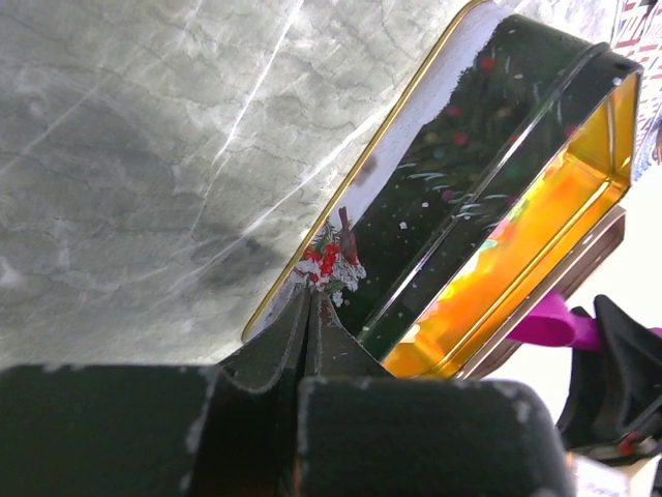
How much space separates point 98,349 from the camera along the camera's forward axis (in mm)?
131

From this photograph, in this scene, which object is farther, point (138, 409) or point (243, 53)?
point (243, 53)

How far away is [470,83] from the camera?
12.6 cm

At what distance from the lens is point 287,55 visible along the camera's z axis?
0.343 ft

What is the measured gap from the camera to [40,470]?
2.9 centimetres

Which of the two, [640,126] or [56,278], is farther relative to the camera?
[640,126]

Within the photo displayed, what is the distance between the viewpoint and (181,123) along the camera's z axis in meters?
0.099

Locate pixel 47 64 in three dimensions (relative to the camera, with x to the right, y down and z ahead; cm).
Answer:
(-5.3, -3.5, 7.5)

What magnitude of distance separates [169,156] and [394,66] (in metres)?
0.077

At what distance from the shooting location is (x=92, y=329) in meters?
0.124

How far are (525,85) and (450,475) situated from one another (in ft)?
0.386

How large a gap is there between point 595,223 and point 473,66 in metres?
0.172

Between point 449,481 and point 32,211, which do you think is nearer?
point 449,481

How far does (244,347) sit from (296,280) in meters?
0.071

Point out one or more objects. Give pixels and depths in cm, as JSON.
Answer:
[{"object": "purple scoop", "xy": [543, 323], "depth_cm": 32.2}]

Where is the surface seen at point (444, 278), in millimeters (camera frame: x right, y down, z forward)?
(36, 8, 126)

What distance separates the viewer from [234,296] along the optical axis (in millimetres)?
158

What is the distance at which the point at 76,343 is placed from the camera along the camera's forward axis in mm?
124
